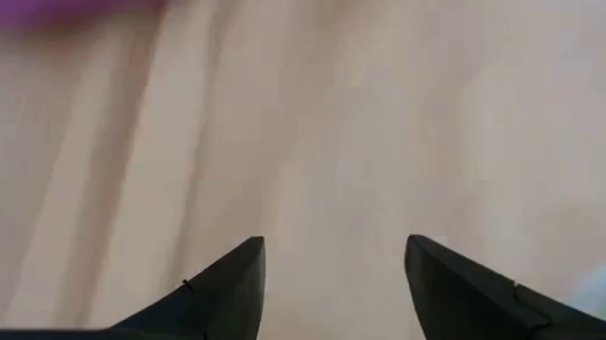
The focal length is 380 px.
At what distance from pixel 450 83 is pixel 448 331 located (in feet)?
0.738

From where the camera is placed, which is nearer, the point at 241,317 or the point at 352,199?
the point at 241,317

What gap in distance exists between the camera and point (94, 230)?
0.220 meters

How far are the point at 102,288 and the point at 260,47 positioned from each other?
7.31 inches

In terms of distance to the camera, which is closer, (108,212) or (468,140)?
(108,212)

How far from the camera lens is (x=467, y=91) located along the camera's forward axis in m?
0.268

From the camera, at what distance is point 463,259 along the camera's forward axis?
0.087 metres

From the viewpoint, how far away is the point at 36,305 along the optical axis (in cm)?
20.3

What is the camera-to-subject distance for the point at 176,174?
0.235 meters

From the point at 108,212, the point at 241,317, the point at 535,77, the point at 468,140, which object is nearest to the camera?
the point at 241,317

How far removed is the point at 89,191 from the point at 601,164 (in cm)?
33.2

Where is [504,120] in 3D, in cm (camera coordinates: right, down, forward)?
(13.8, -3.4, 26.1)

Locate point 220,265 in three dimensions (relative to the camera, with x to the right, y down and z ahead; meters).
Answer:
(-0.018, 0.021, 0.083)

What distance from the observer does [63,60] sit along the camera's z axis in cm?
25.9

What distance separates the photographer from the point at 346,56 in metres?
0.273

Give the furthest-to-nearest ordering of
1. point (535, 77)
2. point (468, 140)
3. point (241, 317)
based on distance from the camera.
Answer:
point (535, 77) → point (468, 140) → point (241, 317)

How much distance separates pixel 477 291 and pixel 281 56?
0.230 meters

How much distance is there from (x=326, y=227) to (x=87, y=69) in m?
0.194

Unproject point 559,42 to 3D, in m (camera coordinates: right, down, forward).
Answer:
(0.193, -0.096, 0.288)

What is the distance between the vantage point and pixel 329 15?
0.935ft

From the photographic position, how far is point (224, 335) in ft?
0.215

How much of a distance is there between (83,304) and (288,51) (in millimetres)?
205
